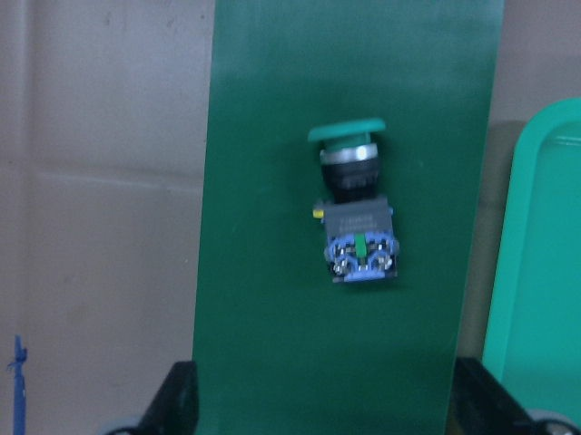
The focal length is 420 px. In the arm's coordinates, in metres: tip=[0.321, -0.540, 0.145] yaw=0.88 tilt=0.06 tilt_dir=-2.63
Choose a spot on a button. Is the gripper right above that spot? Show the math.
Button: pixel (357, 204)
Spot straight below the gripper: (322, 313)
Error right in the picture ≈ 0.019 m
Error up in the picture ≈ 0.061 m
Picture right, in the arm's axes = (cos(yaw), sin(yaw)) = (cos(0.88), sin(0.88)) = (0.637, 0.771)
Picture up, in the arm's axes = (-sin(yaw), cos(yaw)) = (-0.771, 0.637)
Move = error right × picture right + error up × picture up = 0.019 × (0.637, 0.771) + 0.061 × (-0.771, 0.637) = (-0.035, 0.054) m
Target = tip + move = (0.321, -0.540) + (-0.035, 0.054) = (0.286, -0.486) m
Length of the move = √((-0.035)² + 0.054²) = 0.064 m
Lined up (within 0.02 m)? 0.064 ≥ 0.02, so no
